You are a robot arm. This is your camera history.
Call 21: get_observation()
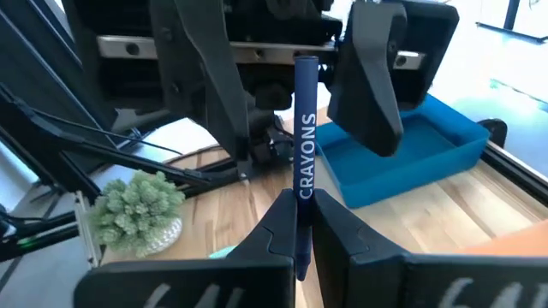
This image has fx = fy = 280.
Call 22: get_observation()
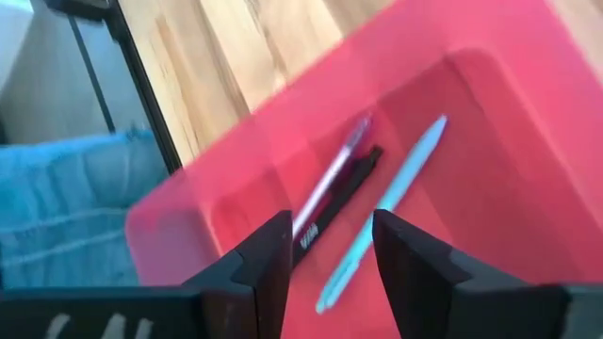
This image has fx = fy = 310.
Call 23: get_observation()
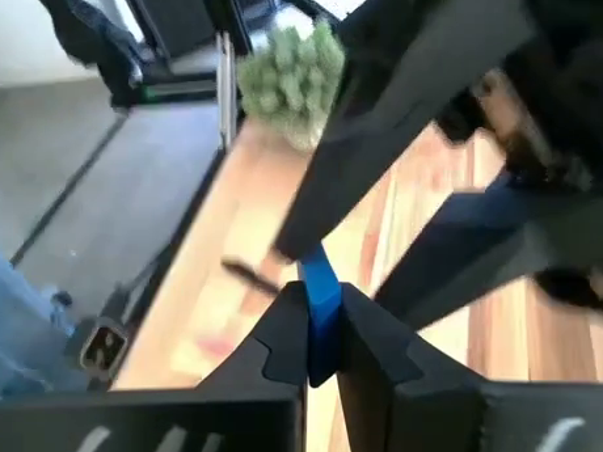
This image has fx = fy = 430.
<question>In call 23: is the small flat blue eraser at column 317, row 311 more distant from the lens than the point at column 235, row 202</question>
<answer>no</answer>
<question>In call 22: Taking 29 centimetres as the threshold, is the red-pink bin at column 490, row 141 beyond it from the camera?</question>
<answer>no</answer>
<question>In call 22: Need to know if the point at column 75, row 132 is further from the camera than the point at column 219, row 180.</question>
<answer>yes</answer>
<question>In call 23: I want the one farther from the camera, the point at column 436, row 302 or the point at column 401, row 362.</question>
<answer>the point at column 436, row 302</answer>
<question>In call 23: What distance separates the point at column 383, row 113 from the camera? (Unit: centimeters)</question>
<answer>10.0 centimetres</answer>
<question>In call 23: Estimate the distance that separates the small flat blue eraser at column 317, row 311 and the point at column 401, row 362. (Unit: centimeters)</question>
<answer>2.6 centimetres</answer>
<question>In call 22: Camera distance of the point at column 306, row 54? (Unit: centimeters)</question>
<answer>20.0 centimetres</answer>
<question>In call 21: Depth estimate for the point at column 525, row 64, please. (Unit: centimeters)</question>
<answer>228.2 centimetres</answer>
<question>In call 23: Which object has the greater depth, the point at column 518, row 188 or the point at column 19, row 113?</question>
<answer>the point at column 19, row 113</answer>
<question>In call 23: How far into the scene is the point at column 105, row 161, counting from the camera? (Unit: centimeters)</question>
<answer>221.4 centimetres</answer>
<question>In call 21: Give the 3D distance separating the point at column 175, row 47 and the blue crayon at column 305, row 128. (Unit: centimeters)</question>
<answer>7.2 centimetres</answer>
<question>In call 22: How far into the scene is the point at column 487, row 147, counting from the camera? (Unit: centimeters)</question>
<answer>15.2 centimetres</answer>
